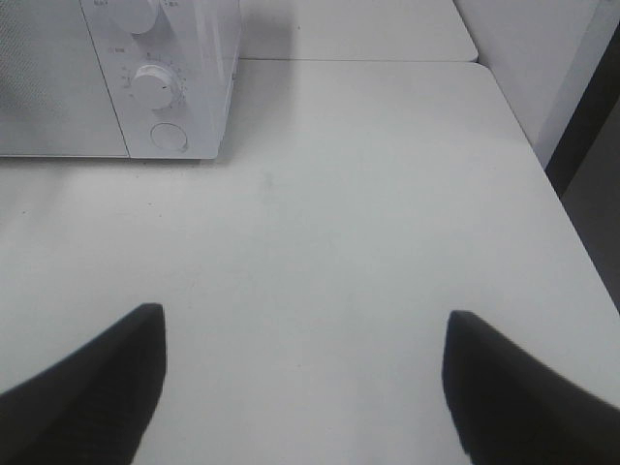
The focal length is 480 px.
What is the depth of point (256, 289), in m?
0.416
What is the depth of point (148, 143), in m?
0.493
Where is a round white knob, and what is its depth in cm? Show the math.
Position in the image: (134, 16)
Opposite edges: (110, 16), (156, 16)
Apparent span = 156 - 110 = 46 px
Physical span ~ 3.6 cm
Distance = focal length * physical span / apparent span = 480 * 3.6 / 46 = 37.6 cm
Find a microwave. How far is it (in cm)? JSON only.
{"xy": [107, 77], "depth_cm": 44.0}
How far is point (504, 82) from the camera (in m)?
0.637
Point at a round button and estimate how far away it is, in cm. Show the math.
Position in the image: (169, 136)
Opposite edges: (151, 137), (186, 137)
Apparent span = 186 - 151 = 35 px
Physical span ~ 3.4 cm
Distance = focal length * physical span / apparent span = 480 * 3.4 / 35 = 46.6 cm
